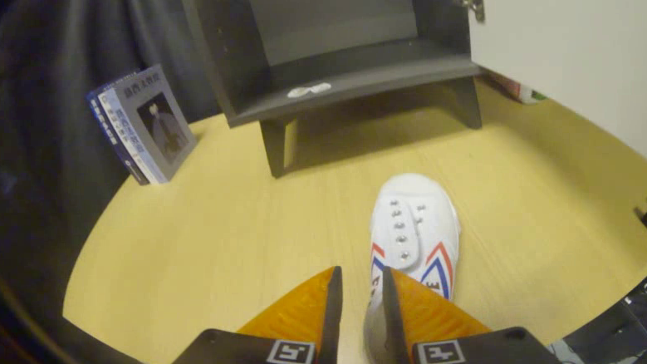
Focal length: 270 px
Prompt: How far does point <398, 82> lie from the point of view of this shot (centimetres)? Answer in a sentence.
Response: The depth of point <398, 82> is 11.3 centimeters.

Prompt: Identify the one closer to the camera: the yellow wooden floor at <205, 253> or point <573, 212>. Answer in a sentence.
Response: Comparing the yellow wooden floor at <205, 253> and point <573, 212>, the smaller distance from the camera belongs to point <573, 212>.

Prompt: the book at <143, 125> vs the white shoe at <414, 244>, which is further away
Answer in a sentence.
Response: Comparing the book at <143, 125> with the white shoe at <414, 244>, the object at greater depth is the book.

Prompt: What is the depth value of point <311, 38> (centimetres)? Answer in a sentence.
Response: Point <311, 38> has a depth from the camera of 18.2 centimeters.

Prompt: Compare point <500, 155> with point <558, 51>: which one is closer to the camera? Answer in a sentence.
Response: Measured from the camera, the closer of point <500, 155> and point <558, 51> is point <558, 51>.

